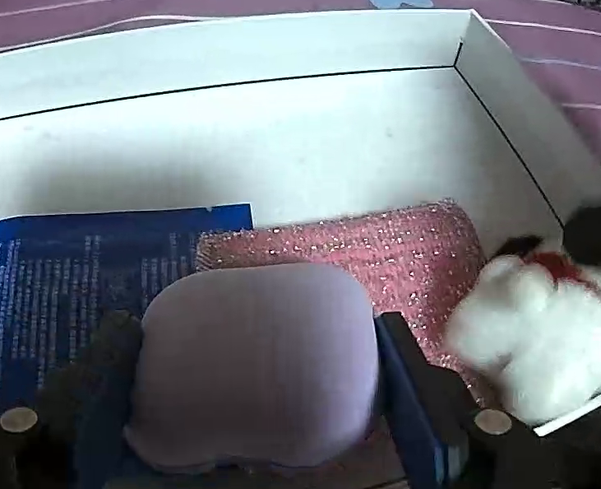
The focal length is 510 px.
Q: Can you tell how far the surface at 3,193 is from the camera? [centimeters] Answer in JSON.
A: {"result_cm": 18.7}
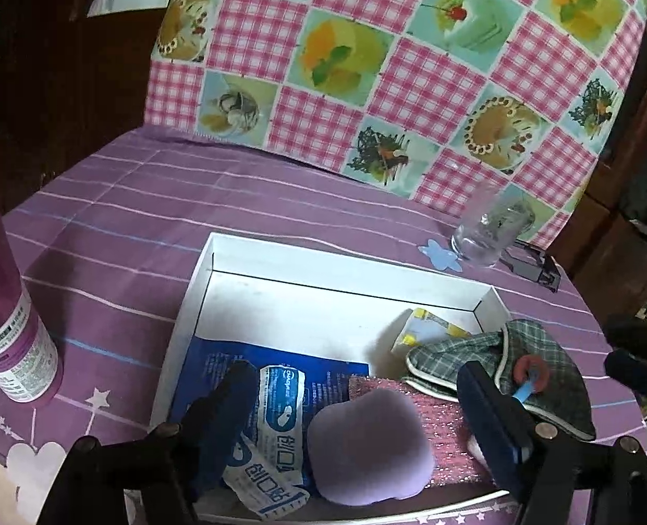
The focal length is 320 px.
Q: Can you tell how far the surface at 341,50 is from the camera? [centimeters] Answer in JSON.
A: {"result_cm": 35.1}
